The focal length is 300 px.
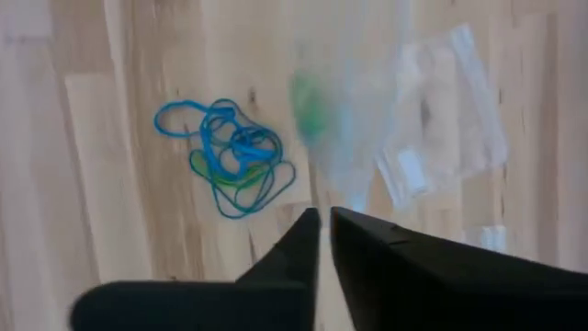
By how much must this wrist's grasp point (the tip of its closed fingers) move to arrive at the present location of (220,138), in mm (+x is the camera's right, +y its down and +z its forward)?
(-85, -48, 189)

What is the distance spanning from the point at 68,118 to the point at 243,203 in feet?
0.599

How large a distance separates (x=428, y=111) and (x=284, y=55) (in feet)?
0.554

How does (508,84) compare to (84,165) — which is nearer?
(84,165)

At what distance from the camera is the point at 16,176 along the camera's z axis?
27.4 centimetres

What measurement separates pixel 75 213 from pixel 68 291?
0.254ft

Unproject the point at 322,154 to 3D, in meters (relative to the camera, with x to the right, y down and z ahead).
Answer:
(0.029, -0.014, 0.315)

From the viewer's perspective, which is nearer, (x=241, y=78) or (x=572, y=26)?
(x=241, y=78)

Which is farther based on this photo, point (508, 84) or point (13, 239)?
point (508, 84)

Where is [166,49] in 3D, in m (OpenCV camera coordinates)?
(-0.124, -0.114, 0.284)

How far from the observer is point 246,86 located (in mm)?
298

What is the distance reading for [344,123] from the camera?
31.5 centimetres

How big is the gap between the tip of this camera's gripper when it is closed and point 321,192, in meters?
0.210

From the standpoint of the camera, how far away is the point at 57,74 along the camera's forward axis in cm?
27.3

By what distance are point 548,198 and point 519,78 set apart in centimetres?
15.0

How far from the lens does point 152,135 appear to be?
28.9 cm

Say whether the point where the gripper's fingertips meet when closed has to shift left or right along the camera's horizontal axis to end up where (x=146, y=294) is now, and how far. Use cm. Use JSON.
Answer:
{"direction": "left", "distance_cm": 2.9}

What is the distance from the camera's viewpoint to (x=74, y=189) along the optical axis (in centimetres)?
28.3

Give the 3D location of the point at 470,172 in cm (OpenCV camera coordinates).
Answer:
(20.3, 0.6, 34.2)

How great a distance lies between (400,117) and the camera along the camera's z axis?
0.323 m

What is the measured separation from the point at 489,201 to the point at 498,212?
0.063ft

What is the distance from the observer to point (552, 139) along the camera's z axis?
35.4 cm

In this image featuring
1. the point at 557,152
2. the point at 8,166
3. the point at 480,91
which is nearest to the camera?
the point at 8,166

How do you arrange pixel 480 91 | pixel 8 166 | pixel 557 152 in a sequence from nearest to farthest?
pixel 8 166, pixel 480 91, pixel 557 152

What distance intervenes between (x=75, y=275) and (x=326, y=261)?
0.252 meters

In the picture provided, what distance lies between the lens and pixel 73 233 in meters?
0.286

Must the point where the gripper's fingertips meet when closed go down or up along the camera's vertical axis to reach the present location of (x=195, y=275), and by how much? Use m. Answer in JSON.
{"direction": "down", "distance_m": 0.093}
